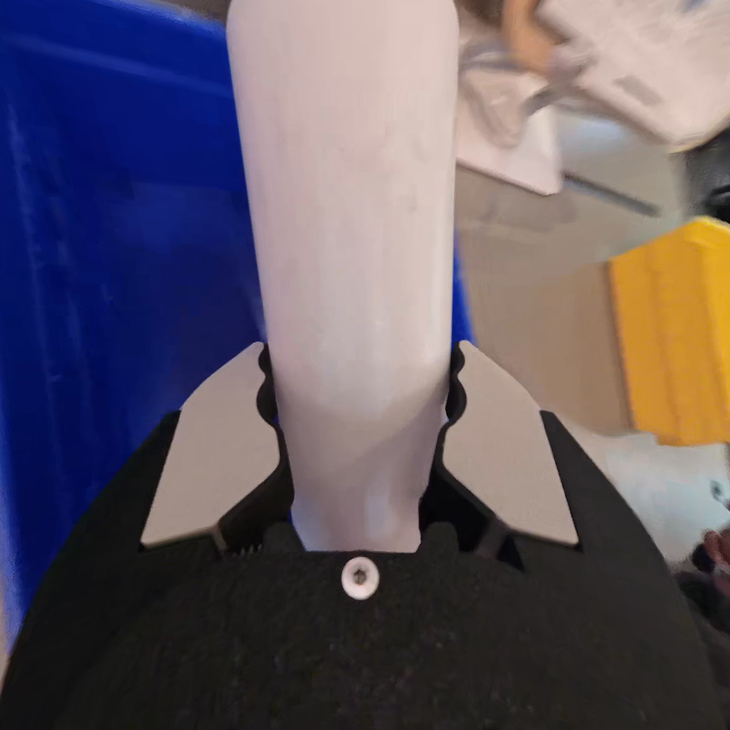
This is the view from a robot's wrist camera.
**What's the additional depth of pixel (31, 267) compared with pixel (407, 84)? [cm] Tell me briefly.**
Roughly 4.8 centimeters farther from the camera.

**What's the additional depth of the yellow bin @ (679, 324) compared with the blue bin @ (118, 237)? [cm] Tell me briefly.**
Roughly 20.3 centimeters farther from the camera.

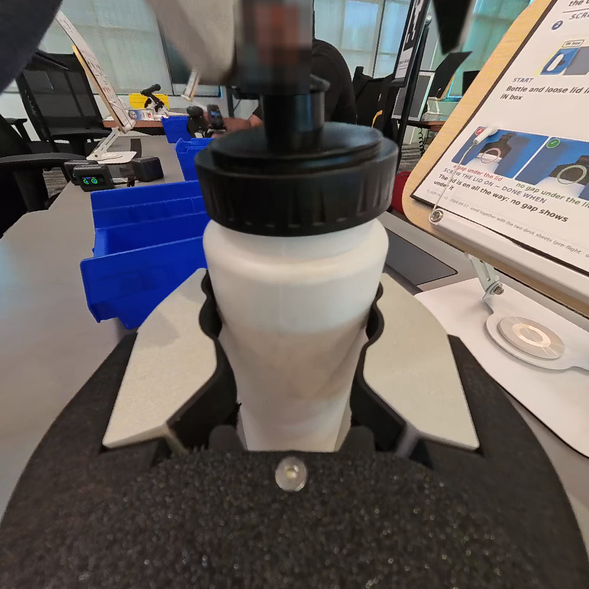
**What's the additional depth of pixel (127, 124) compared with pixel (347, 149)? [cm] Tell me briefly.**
Roughly 87.0 centimeters farther from the camera.

